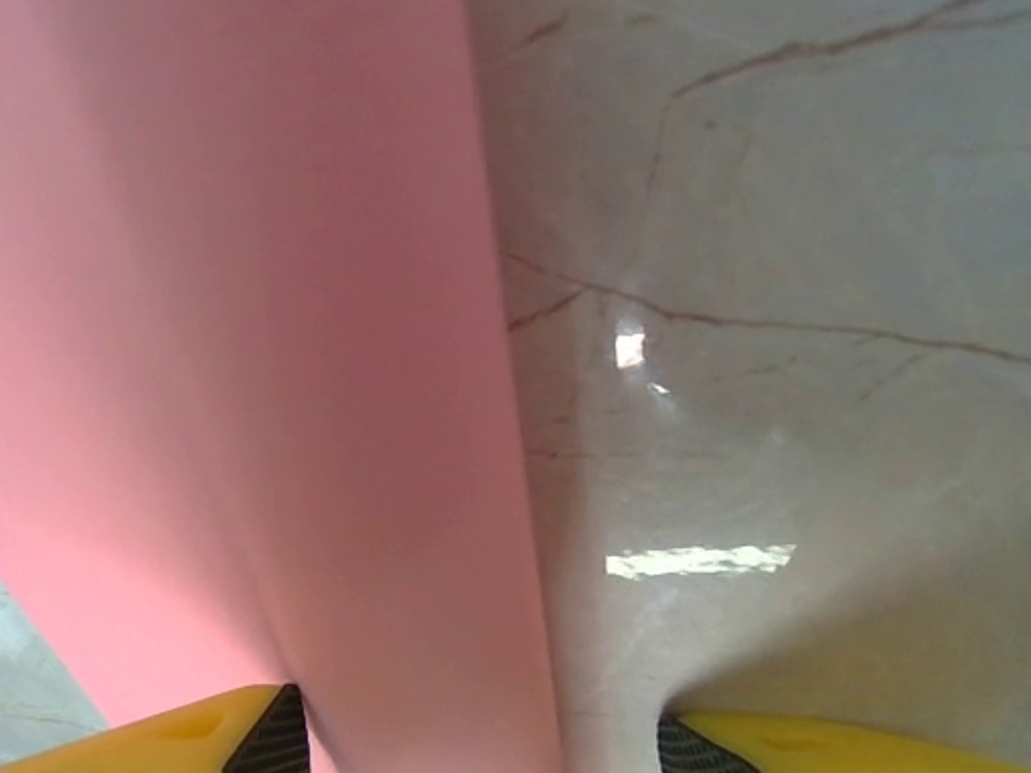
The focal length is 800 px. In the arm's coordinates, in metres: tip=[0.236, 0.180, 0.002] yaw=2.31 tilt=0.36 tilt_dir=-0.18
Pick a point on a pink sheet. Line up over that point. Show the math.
Pink sheet: pixel (193, 340)
Where the gripper would land: (497, 723)
Error right in the picture ≈ -0.025 m
Error up in the picture ≈ 0.050 m
Picture right, in the arm's axes = (cos(yaw), sin(yaw)) = (cos(2.31), sin(2.31)) = (-0.674, 0.739)
Picture up, in the arm's axes = (-sin(yaw), cos(yaw)) = (-0.739, -0.674)
Move = error right × picture right + error up × picture up = -0.025 × (-0.674, 0.739) + 0.050 × (-0.739, -0.674) = (-0.020, -0.052) m
New position = tip + move = (0.236, 0.180) + (-0.020, -0.052) = (0.216, 0.128) m
Distance to move = √((-0.020)² + (-0.052)²) = 0.056 m
Lined up already (within 0.02 m)? 0.056 ≥ 0.02, so no
